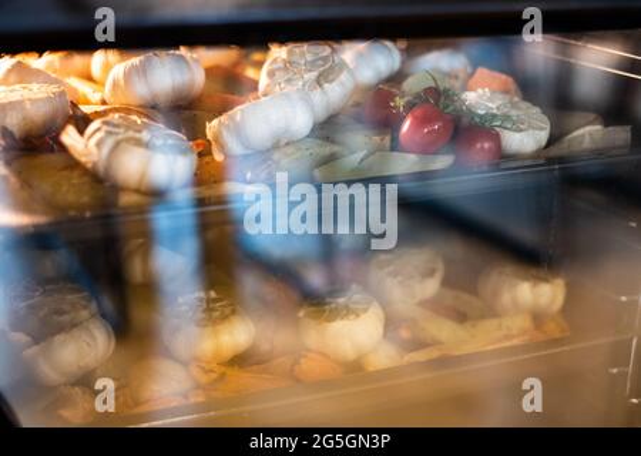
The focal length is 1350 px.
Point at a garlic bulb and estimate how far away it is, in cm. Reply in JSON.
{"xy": [133, 153], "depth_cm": 65.7}
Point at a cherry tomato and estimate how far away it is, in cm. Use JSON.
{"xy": [425, 130], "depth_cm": 73.1}
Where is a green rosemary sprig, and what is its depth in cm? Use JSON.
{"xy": [455, 107], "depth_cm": 76.0}
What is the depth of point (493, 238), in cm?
81.5
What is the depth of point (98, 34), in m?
0.56
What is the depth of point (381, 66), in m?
0.81
